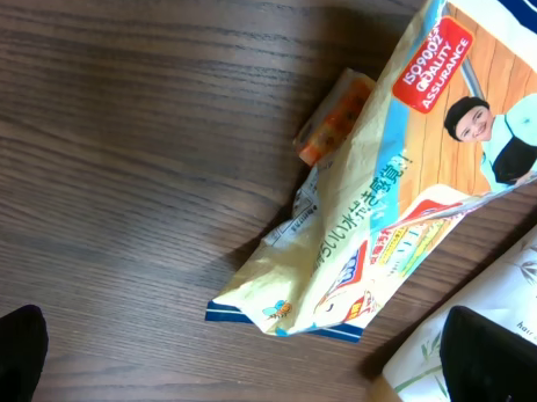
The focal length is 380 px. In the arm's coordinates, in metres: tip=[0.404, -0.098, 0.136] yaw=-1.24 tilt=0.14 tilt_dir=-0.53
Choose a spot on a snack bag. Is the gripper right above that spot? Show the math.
Snack bag: at (484, 111)
Going straight down, the gripper lands at: (210, 166)
Error right in the picture ≈ 0.100 m
Error up in the picture ≈ 0.046 m
Picture right, in the arm's axes = (cos(yaw), sin(yaw)) = (cos(-1.24), sin(-1.24)) = (0.325, -0.946)
Picture up, in the arm's axes = (-sin(yaw), cos(yaw)) = (0.946, 0.325)
Move = error right * picture right + error up * picture up = 0.100 * (0.325, -0.946) + 0.046 * (0.946, 0.325) = (0.076, -0.080) m
Target = tip + move = (0.404, -0.098) + (0.076, -0.080) = (0.480, -0.178) m
Length of the move = sqrt(0.076^2 + (-0.080)^2) = 0.110 m
Lined up (within 0.02 m)? 0.110 >= 0.02, so no
